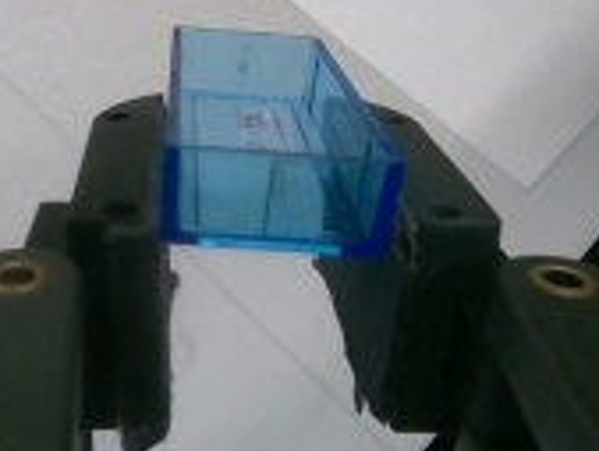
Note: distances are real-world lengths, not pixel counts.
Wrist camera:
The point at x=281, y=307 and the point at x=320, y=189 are 5 inches apart.
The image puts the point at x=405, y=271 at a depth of 4 inches.
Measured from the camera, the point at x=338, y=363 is 8 inches away.
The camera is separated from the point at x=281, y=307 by 8 inches.
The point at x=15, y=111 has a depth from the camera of 9 inches.
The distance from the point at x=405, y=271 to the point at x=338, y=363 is 5 inches.
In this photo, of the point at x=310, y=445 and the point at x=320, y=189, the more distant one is the point at x=310, y=445.
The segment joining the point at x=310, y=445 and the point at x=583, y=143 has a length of 6 inches.
